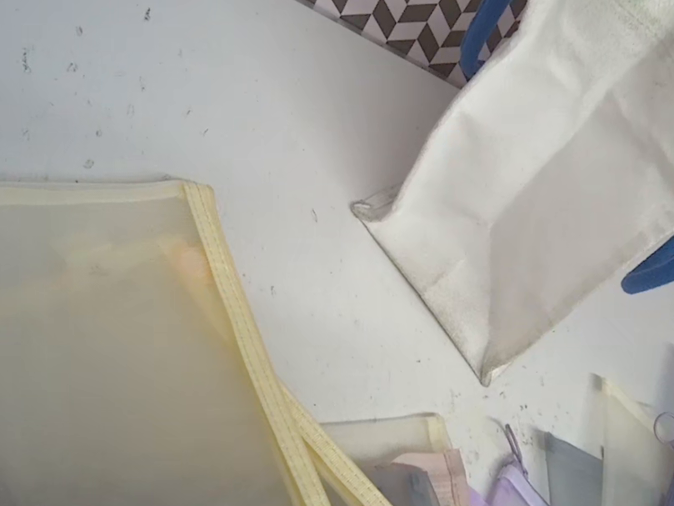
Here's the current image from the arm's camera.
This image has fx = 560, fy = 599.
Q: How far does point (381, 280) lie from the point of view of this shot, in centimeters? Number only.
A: 40.1
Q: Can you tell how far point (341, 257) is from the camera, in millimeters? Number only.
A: 396
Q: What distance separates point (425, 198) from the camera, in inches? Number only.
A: 14.9
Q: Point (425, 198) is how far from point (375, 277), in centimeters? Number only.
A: 6.4
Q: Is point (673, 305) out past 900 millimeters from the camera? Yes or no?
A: no
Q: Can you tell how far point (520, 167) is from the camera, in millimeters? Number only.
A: 335
